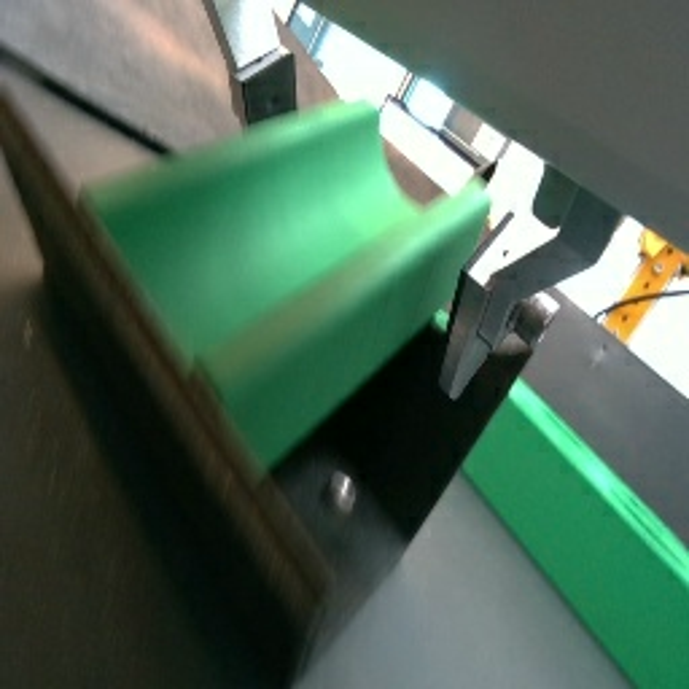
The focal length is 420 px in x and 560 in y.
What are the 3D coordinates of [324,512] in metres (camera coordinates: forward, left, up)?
(0.130, 0.004, -0.039)

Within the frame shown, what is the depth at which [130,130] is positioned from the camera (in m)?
0.306

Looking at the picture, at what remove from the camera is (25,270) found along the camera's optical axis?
128 mm

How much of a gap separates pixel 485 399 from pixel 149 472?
10.3 cm

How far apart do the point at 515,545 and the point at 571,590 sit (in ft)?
0.110

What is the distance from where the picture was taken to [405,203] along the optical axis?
154 mm

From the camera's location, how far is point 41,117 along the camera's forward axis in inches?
8.75

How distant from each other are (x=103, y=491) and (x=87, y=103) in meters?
0.260

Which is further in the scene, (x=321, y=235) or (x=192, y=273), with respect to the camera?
(x=321, y=235)

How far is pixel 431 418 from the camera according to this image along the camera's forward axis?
0.148m

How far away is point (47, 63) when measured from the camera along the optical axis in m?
0.253

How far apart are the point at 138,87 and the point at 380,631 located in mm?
323

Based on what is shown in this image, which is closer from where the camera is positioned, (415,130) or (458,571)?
(458,571)

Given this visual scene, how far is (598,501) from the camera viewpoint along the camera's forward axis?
9.25 inches

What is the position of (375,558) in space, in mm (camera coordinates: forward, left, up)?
(132, -12, -51)

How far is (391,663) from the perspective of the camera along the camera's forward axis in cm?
11.6

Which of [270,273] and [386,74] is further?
[386,74]
